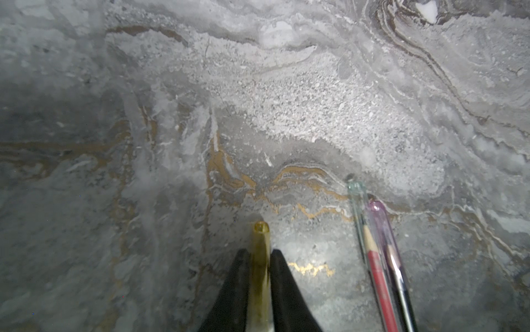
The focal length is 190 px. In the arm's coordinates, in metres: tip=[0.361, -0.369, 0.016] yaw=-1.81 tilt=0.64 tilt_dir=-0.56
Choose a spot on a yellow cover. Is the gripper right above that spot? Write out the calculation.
Yellow cover: at (260, 234)
Going straight down, the gripper lands at: (261, 262)
Gap right in the picture ≈ 0.000 m
Gap up in the picture ≈ 0.013 m
Picture right, in the arm's axes = (cos(yaw), sin(yaw)) = (cos(-1.81), sin(-1.81)) = (-0.237, -0.972)
Picture up, in the arm's axes = (-sin(yaw), cos(yaw)) = (0.972, -0.237)
Move = gap right × picture right + gap up × picture up = 0.000 × (-0.237, -0.972) + 0.013 × (0.972, -0.237) = (0.013, -0.003) m
Target = tip + move = (0.361, -0.369) + (0.013, -0.003) = (0.374, -0.372) m
Distance to move = √(0.013² + (-0.003)²) = 0.013 m
Lined up (within 0.02 m)? 0.013 < 0.02, so yes
